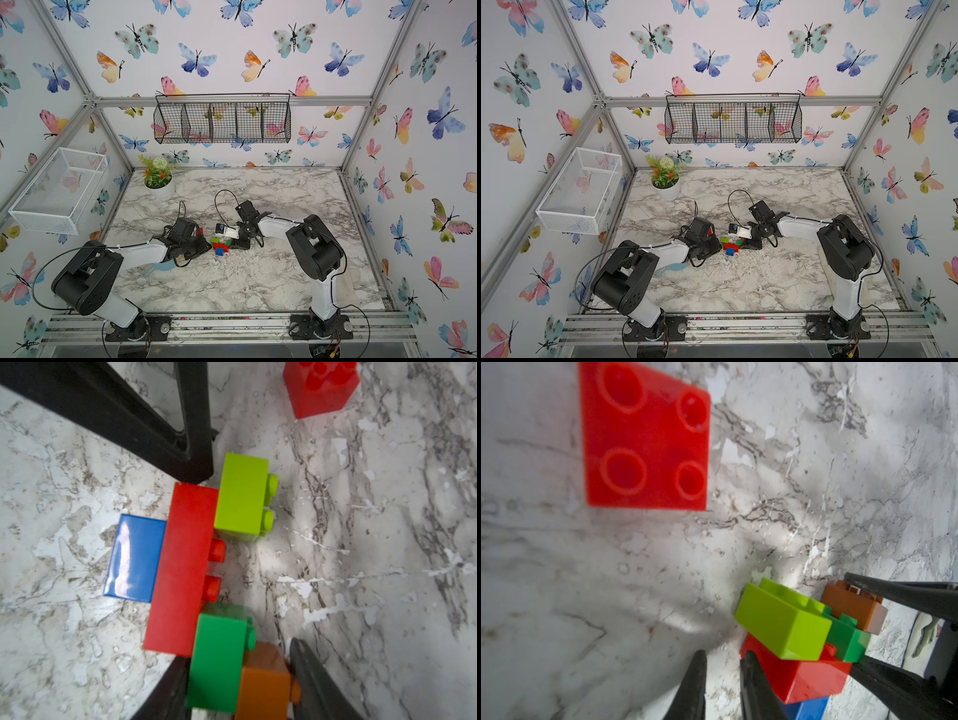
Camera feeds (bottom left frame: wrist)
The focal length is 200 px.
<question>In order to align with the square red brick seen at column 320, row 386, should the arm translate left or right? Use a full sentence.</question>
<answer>To line up with the square red brick seen at column 320, row 386, the gripper must shift right.</answer>
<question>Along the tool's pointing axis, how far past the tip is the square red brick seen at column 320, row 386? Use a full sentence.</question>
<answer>The approach-axis offset between the TCP and the square red brick seen at column 320, row 386 is 6.7 cm.</answer>
